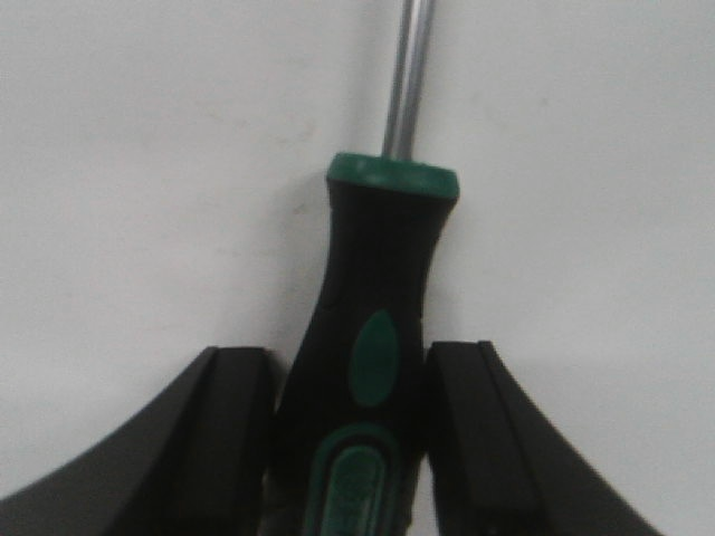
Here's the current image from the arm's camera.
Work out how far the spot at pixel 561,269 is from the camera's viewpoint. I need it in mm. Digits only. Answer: 117
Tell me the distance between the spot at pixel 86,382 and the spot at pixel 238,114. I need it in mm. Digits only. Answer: 63
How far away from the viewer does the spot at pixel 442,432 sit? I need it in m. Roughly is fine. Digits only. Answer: 0.09
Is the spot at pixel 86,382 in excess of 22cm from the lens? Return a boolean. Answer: False
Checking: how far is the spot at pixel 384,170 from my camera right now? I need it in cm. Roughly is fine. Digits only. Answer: 9
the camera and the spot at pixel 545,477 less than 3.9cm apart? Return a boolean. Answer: False
